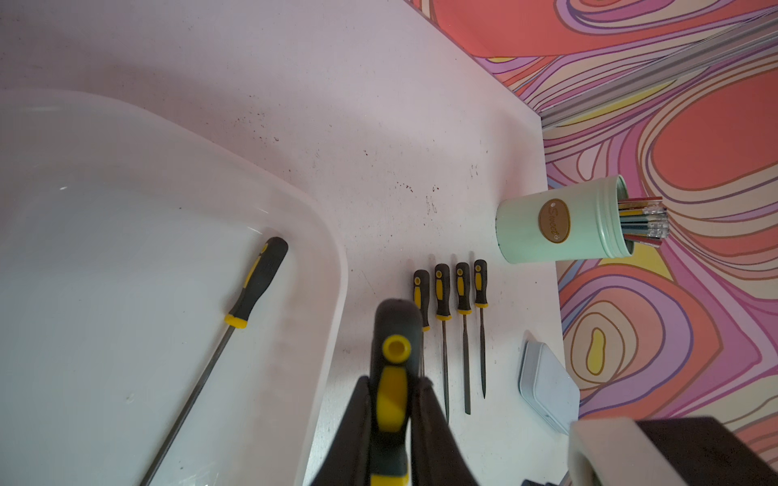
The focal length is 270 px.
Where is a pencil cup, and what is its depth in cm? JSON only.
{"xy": [560, 223], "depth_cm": 37.4}
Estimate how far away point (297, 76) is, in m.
0.243
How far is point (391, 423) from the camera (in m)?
0.082
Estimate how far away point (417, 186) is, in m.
0.332
